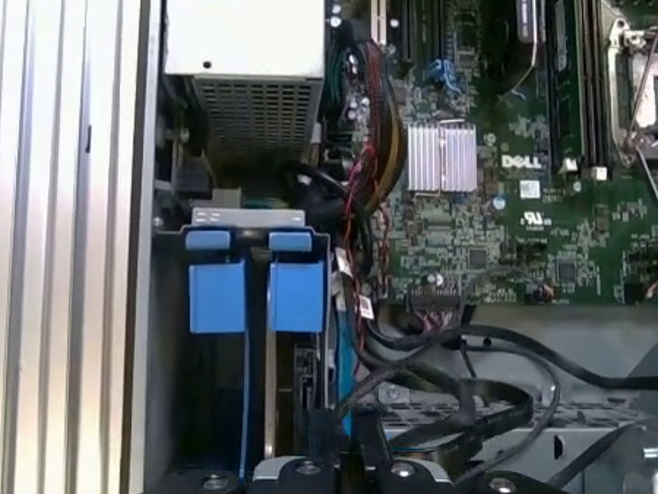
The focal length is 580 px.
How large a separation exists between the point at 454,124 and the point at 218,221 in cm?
21.0

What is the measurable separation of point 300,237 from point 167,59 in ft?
0.279

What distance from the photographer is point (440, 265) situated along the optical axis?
14.69 inches

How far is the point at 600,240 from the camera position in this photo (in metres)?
0.389

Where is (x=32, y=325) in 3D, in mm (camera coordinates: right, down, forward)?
(-184, 49, 348)

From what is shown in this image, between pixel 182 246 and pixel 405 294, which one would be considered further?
pixel 405 294

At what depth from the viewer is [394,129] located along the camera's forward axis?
30.8cm

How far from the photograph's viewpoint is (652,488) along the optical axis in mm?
229

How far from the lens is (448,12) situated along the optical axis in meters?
0.393

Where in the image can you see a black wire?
[471, 402]

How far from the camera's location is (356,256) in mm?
324

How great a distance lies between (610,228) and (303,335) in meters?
0.260

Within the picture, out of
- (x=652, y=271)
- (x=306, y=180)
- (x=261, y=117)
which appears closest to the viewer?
(x=261, y=117)

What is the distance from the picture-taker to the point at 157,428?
23.5 cm

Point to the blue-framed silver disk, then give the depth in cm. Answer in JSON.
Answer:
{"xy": [299, 380], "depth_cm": 22.3}

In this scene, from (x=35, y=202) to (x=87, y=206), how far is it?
1.27 inches

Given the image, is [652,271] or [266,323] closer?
[266,323]

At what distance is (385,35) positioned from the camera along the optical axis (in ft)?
1.227

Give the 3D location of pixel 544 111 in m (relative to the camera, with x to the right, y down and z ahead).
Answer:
(0.143, -0.090, 0.393)
